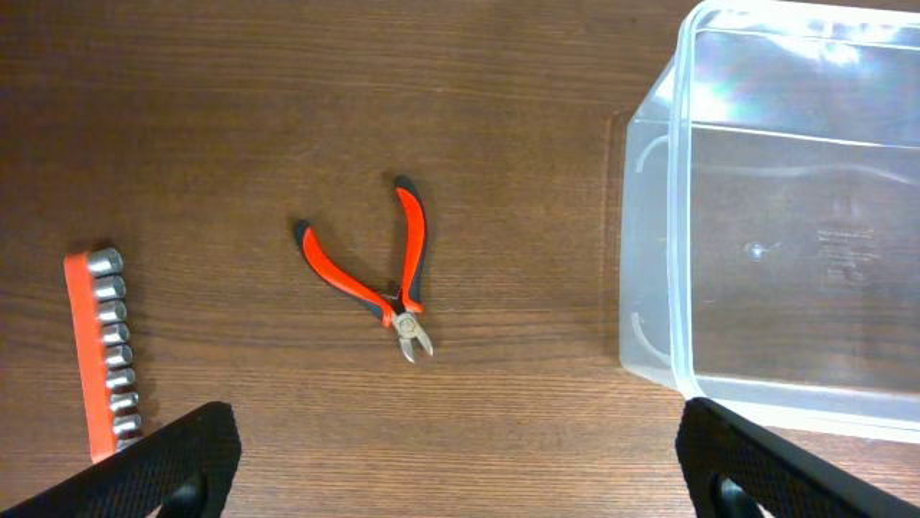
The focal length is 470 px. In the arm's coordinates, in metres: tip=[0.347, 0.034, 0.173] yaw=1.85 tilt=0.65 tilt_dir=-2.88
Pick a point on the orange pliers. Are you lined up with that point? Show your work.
Orange pliers: at (394, 314)
Spot straight below the gripper: (455, 377)
Error right in the image ≈ -0.036 m
Error up in the image ≈ 0.035 m
Image right, in the arm's axes = (cos(yaw), sin(yaw)) = (cos(1.85), sin(1.85)) = (-0.276, 0.961)
Image up, in the arm's axes = (-sin(yaw), cos(yaw)) = (-0.961, -0.276)
Move = error right × image right + error up × image up = -0.036 × (-0.276, 0.961) + 0.035 × (-0.961, -0.276) = (-0.024, -0.044) m
New position = tip + move = (0.347, 0.034) + (-0.024, -0.044) = (0.323, -0.010) m
Distance to move = √((-0.024)² + (-0.044)²) = 0.050 m
Lined up (within 0.02 m)? 0.050 ≥ 0.02, so no
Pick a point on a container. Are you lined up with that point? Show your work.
Container: at (771, 242)
Spot straight below the gripper: (455, 377)
Error right in the image ≈ 0.199 m
Error up in the image ≈ 0.084 m
Image right, in the arm's axes = (cos(yaw), sin(yaw)) = (cos(1.85), sin(1.85)) = (-0.276, 0.961)
Image up, in the arm's axes = (-sin(yaw), cos(yaw)) = (-0.961, -0.276)
Move = error right × image right + error up × image up = 0.199 × (-0.276, 0.961) + 0.084 × (-0.961, -0.276) = (-0.136, 0.168) m
New position = tip + move = (0.347, 0.034) + (-0.136, 0.168) = (0.211, 0.202) m
Distance to move = √((-0.136)² + 0.168²) = 0.216 m
Lined up (within 0.02 m)? 0.216 ≥ 0.02, so no
